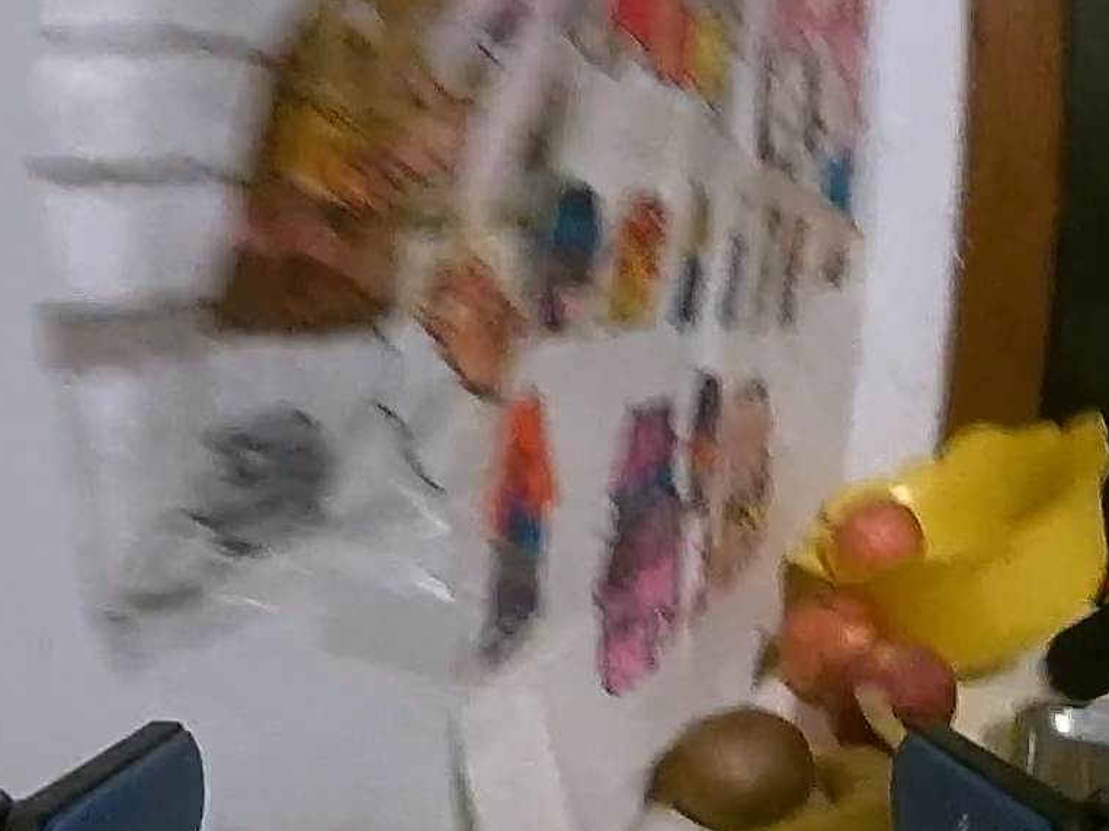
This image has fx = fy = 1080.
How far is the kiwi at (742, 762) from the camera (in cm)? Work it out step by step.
Real span ≈ 5.7 cm
Edges: (708, 828), (768, 712)
Span in the image = √((768 - 708)² + (828 - 712)²) = 131 px
Depth = focal length · real span / span in the image = 1080 · 5.7 / 131 = 47.0 cm
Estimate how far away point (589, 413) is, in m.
0.358
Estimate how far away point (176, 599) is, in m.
0.200
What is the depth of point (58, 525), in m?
0.171
